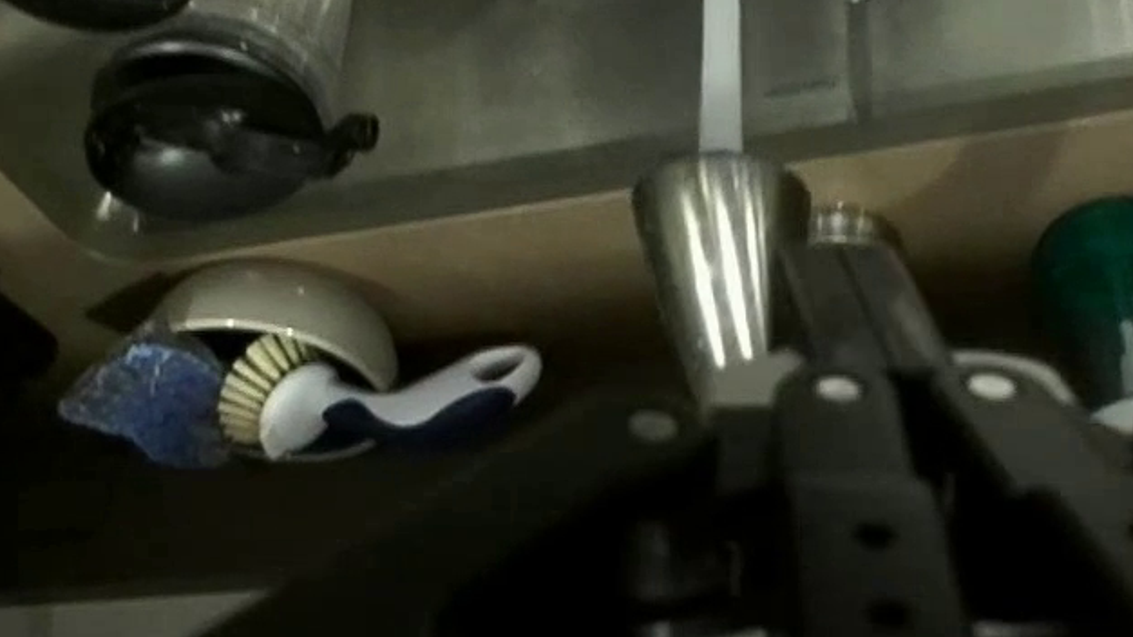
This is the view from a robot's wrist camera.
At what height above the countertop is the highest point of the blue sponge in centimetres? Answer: 7.8 cm
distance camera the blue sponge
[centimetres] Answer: 63.0 cm
